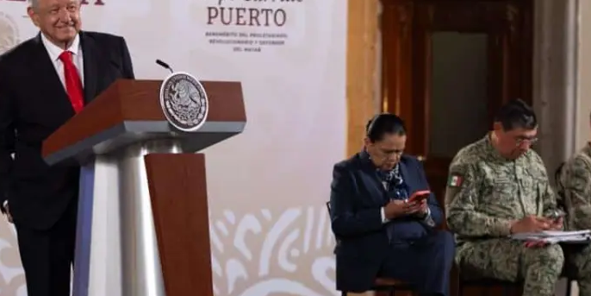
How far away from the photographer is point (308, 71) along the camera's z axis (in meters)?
15.1

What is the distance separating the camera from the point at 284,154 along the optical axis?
15.0 meters

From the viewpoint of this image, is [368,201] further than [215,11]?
No

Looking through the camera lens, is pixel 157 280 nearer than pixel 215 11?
Yes

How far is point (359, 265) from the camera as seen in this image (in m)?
10.9

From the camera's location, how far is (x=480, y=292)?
16.6 meters

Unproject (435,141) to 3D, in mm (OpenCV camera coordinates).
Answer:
(822, -40, 16905)

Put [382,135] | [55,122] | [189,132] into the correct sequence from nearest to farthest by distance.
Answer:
[189,132], [55,122], [382,135]

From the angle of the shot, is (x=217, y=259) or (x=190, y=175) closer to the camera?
(x=190, y=175)

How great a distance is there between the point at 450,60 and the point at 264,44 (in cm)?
237

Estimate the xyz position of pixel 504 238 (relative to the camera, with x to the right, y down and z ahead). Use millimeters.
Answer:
(833, 361, 11475)

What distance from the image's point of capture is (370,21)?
16.4 meters

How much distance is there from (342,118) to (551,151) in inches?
45.0

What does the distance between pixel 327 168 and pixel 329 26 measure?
753 millimetres

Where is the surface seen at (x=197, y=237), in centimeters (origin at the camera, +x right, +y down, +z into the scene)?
(-19, 18, 575)

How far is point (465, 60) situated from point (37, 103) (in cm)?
986

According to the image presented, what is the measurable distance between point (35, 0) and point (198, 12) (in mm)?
7609

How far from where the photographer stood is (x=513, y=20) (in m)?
16.6

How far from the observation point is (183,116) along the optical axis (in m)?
5.61

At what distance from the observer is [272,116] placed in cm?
1492

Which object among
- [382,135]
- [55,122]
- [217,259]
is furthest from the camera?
[217,259]

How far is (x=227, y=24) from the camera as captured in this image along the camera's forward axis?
14.6 meters

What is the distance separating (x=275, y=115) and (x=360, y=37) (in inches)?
53.3
